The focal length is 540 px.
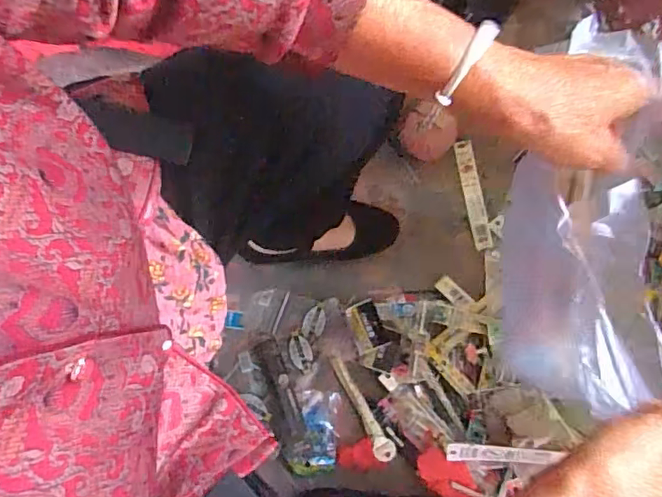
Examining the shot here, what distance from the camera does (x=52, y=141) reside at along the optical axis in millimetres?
242

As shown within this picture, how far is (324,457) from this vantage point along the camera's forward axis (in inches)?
27.31

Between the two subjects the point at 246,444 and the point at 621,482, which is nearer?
the point at 621,482

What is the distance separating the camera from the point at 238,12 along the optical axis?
25.9 centimetres

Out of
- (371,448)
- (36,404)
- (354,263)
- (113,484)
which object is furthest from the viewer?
(354,263)

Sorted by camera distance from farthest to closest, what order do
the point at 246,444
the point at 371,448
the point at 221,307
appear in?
the point at 371,448 → the point at 221,307 → the point at 246,444

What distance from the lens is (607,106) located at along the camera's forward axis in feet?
0.955

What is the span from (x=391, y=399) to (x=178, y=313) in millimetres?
426

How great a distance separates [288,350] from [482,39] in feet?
1.756

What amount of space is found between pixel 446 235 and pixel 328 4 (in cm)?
61.6

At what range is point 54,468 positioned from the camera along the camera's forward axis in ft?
0.663

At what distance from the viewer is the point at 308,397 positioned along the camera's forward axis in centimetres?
71.6

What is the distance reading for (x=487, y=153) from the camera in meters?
0.835

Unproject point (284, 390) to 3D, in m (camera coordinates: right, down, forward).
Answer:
(-0.064, 0.192, 0.709)

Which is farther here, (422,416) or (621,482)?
(422,416)

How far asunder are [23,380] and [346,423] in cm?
58.1

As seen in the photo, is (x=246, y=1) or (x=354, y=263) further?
(x=354, y=263)

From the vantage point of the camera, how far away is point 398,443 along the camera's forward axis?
699 millimetres

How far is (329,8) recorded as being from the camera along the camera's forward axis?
0.850 ft

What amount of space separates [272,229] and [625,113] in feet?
1.507

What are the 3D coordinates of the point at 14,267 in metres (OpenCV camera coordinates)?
(-0.119, 0.008, 0.199)

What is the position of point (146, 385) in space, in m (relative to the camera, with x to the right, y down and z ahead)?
(-0.095, 0.071, 0.269)
